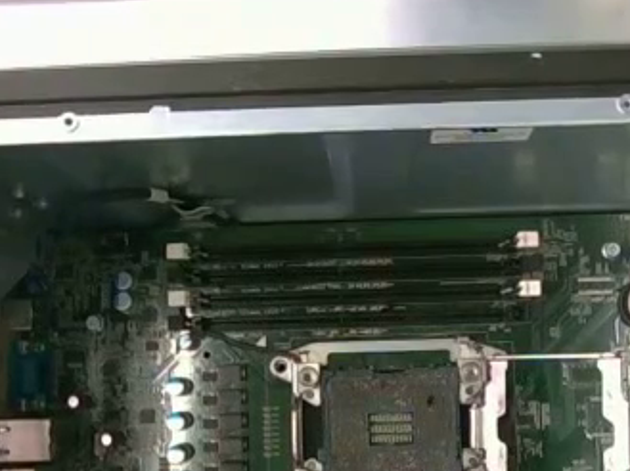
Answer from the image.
sensor-to-cpu cover near (x=577, y=435) distance: 0.31 m.
point (x=133, y=125) compared to point (x=613, y=194), nearer: Point (x=133, y=125).
measured depth of point (x=119, y=291): 0.34 m.
